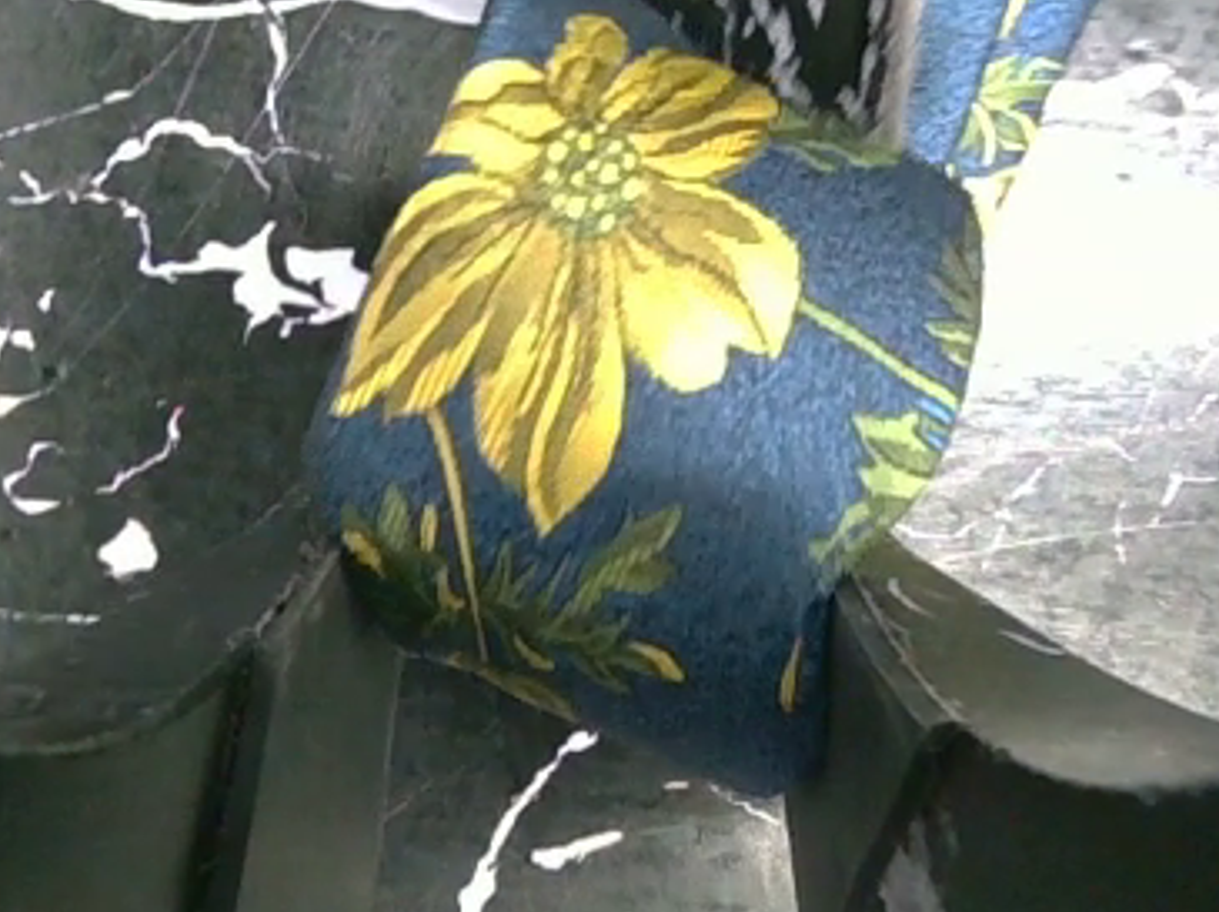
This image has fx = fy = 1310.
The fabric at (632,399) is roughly 0.043 metres across.
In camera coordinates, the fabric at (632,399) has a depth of 0.094 metres.
